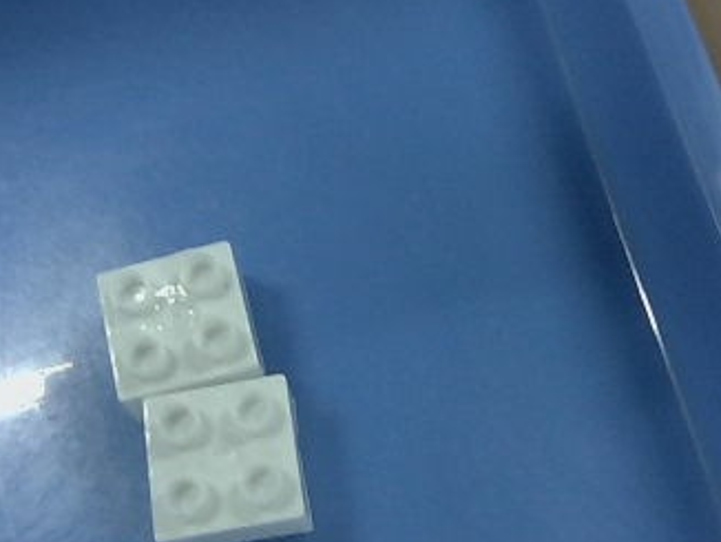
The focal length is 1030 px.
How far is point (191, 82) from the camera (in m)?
0.281
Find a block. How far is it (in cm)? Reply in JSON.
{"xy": [224, 454], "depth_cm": 22.2}
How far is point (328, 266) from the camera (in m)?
0.258
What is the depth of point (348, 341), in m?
0.250
